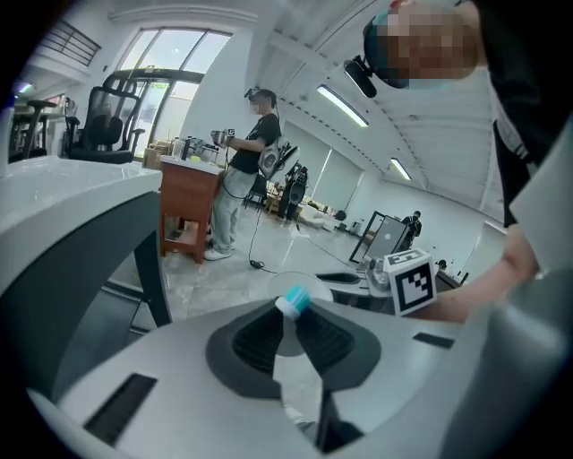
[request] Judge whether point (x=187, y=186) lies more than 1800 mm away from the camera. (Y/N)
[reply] N.
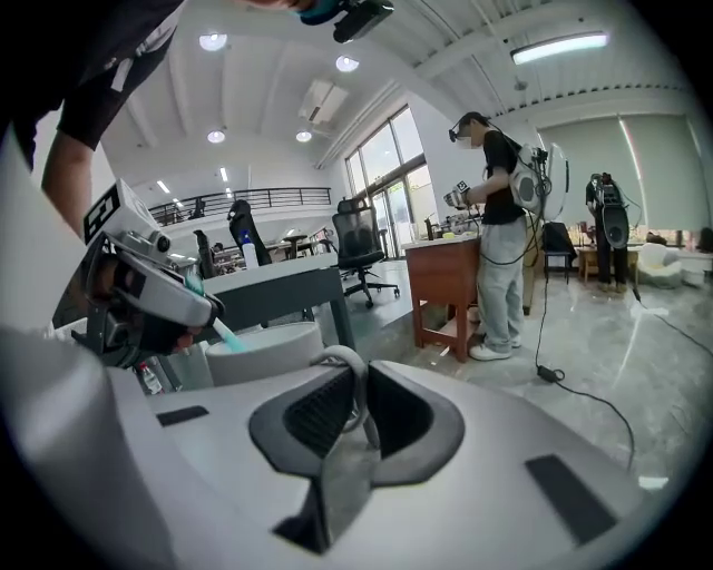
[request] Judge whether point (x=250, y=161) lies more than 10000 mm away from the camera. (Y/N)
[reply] N.
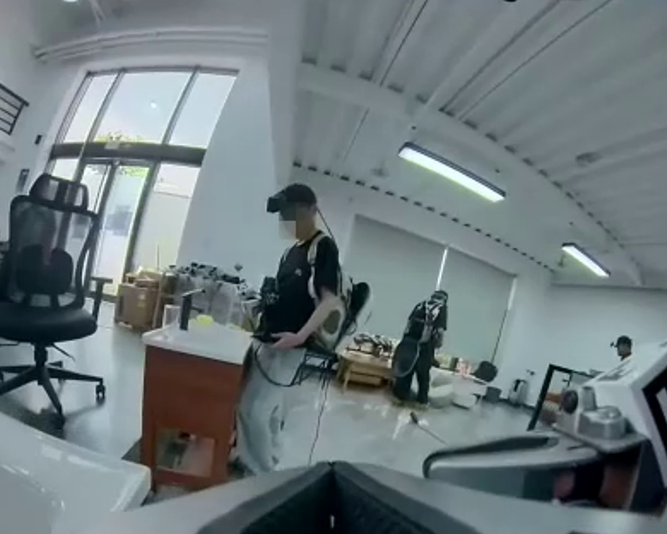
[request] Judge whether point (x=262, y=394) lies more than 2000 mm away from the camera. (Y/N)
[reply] N.
